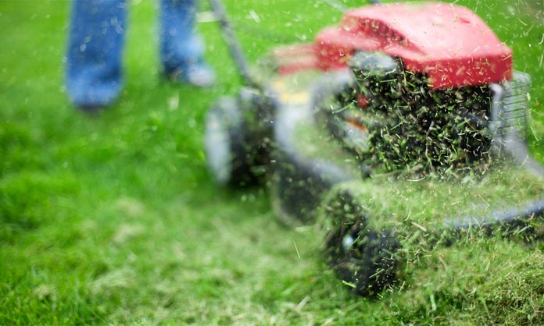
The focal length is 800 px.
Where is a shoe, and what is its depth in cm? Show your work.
Position in the image: (194, 75)
Edge pixels: (166, 73), (215, 76)
Size in the image = sqrt((215 - 166)^2 + (76 - 73)^2) = 49 px
True size ≈ 21.0 cm
Distance = focal length * true size / size in the image = 800 * 21.0 / 49 = 342.9 cm
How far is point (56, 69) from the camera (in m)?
4.044
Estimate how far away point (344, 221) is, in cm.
229.7
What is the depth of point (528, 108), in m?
2.190
